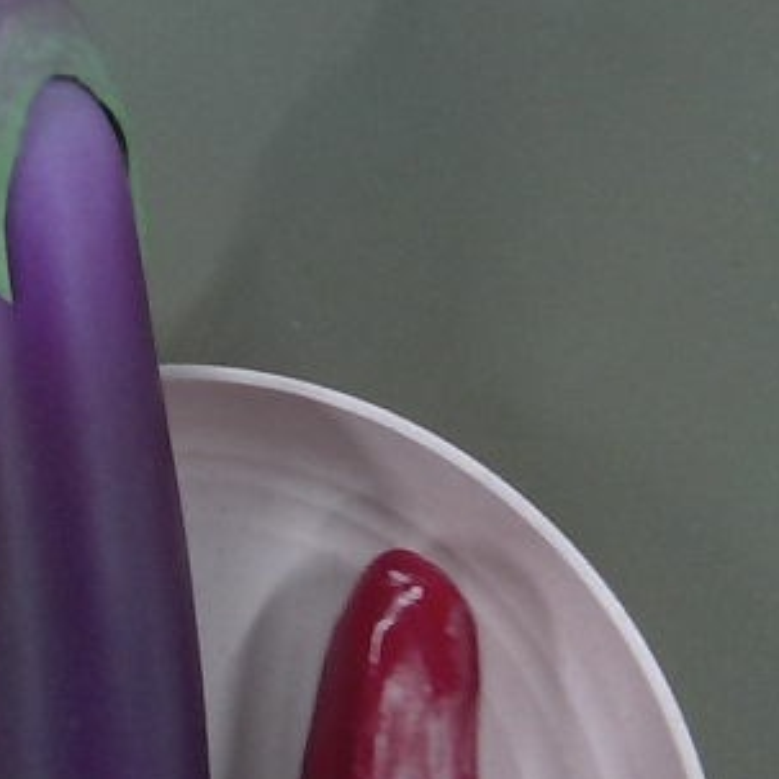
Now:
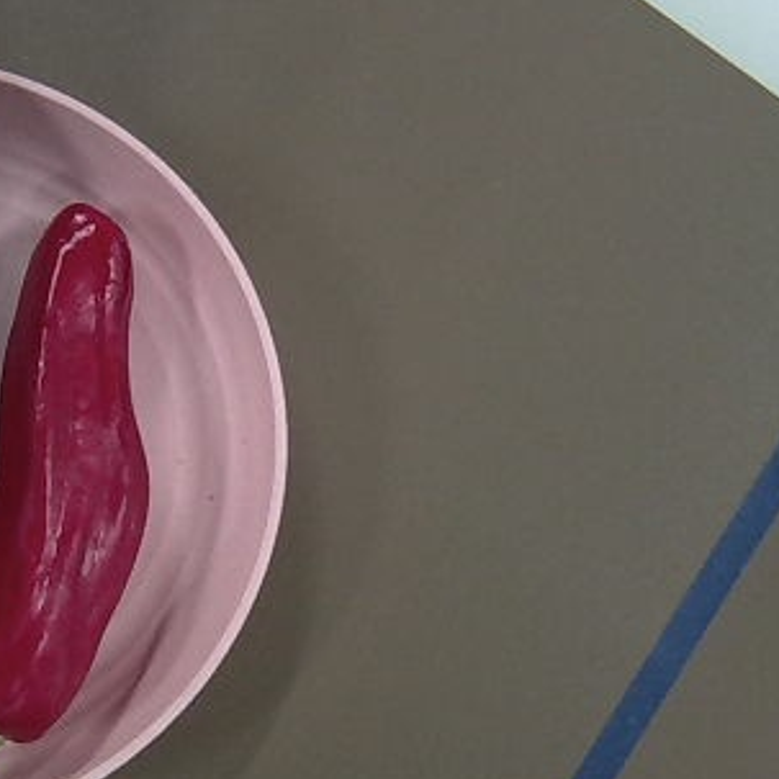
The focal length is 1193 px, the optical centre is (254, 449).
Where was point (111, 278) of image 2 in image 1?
[451, 670]
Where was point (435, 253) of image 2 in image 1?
out of view
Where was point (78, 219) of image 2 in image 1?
[396, 579]
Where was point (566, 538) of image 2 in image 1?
out of view
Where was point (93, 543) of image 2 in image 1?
out of view
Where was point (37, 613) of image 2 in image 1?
out of view
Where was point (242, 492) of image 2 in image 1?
out of view
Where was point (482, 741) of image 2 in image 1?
out of view
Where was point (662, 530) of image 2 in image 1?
out of view
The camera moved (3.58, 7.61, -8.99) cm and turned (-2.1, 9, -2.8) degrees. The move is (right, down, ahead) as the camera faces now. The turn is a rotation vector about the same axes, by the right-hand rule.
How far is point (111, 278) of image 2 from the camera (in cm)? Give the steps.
Match in image 1: (451, 670)
Lens distortion: small
With the camera's turn undone = (451, 670) rotated by (2.1, -9, 2.8) degrees = (252, 627)
Shift in y = 627 - 278 = 349 px
Pixels from centre = 627 - 449 = 178 px
Depth = (focal length * move down - pixels from centre * move ahead) / shift = (1193 * 7.61 - 178 * (-8.99)) / 349 = (9078.73 - (-1600.22)) / 349 = 10678.95 / 349 = 30.6 cm
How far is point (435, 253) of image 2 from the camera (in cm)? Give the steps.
Match in image 1: out of view, so can't triangulate
Depth by eye ≈ 34.4 cm
